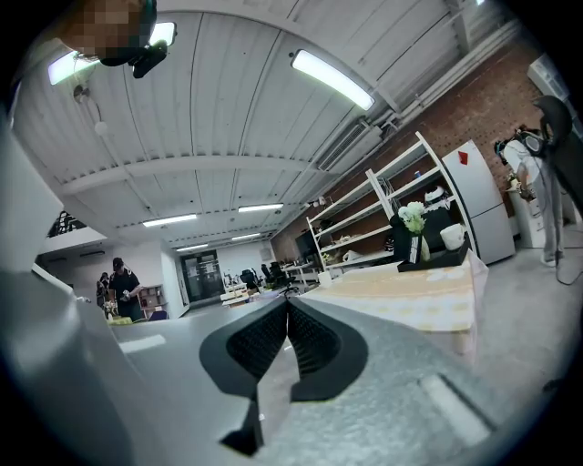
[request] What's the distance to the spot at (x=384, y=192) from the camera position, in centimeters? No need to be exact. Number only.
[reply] 230
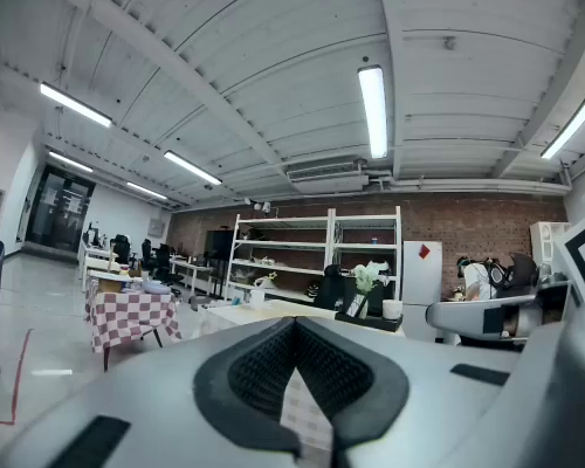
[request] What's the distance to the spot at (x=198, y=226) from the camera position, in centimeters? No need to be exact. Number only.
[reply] 510
